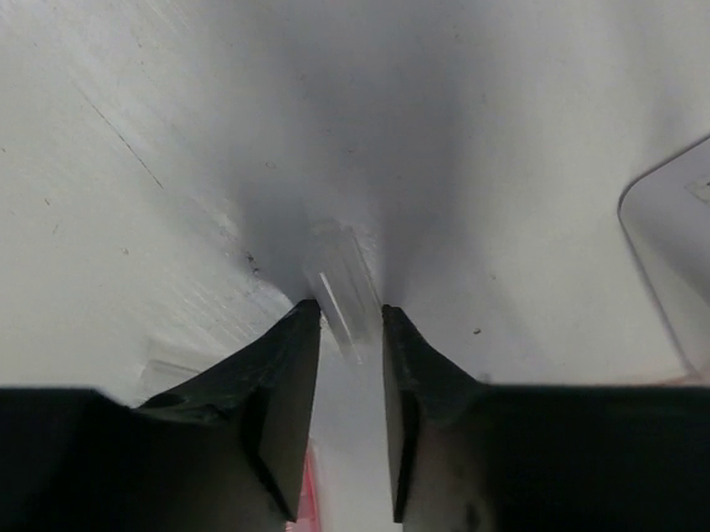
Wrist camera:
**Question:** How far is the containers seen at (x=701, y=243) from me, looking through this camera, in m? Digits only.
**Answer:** 0.107

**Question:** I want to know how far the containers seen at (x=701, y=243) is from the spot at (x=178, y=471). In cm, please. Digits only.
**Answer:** 11.5

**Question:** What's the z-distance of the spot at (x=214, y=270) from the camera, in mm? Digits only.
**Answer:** 140

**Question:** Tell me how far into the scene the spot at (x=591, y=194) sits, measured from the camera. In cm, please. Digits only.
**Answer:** 13.6

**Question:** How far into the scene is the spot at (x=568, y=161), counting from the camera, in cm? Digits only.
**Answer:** 13.0

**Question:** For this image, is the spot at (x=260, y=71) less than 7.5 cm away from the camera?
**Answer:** No.

